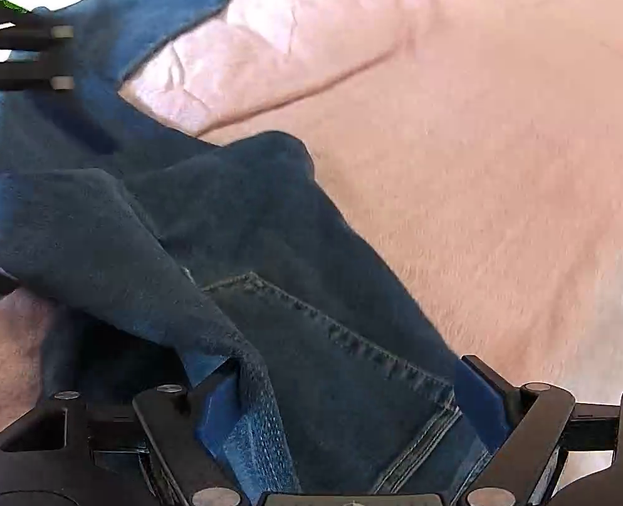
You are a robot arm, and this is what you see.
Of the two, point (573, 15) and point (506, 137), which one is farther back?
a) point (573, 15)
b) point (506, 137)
a)
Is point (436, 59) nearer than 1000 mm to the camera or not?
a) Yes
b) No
a)
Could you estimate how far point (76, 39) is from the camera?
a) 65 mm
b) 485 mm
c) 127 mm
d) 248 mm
b)
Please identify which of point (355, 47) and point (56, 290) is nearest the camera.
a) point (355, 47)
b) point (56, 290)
b)
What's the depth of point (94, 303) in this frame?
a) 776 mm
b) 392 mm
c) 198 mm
c)
